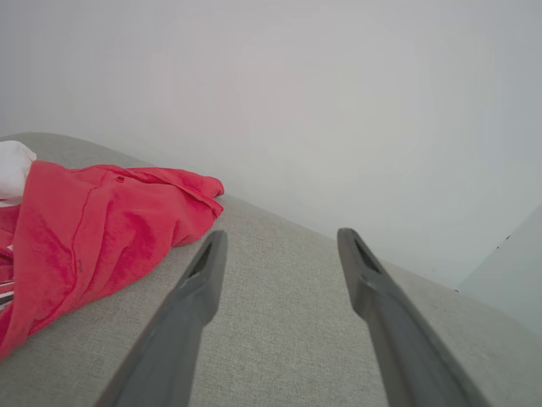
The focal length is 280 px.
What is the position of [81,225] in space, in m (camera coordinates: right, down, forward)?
(-0.145, 0.017, 0.215)

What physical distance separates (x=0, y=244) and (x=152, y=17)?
42.8 cm

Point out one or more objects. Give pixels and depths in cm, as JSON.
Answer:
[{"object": "garment", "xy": [65, 243], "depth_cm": 20.2}]

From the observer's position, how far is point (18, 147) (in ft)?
0.854

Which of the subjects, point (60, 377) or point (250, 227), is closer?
point (60, 377)

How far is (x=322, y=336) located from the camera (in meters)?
0.272

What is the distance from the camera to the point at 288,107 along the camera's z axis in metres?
0.532

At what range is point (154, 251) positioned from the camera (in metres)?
0.242

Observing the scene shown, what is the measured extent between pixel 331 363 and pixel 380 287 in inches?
8.75

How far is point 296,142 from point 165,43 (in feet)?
0.967

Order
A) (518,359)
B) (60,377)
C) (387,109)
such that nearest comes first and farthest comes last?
(60,377)
(518,359)
(387,109)

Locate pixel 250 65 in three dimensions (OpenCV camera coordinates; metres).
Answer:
(-0.038, -0.250, 0.494)

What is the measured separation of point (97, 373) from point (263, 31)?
508mm

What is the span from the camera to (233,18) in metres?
0.457

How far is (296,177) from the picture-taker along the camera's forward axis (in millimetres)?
606

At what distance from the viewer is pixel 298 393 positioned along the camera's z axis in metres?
0.225

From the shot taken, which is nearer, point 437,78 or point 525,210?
point 437,78

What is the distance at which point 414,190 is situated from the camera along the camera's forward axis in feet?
2.045
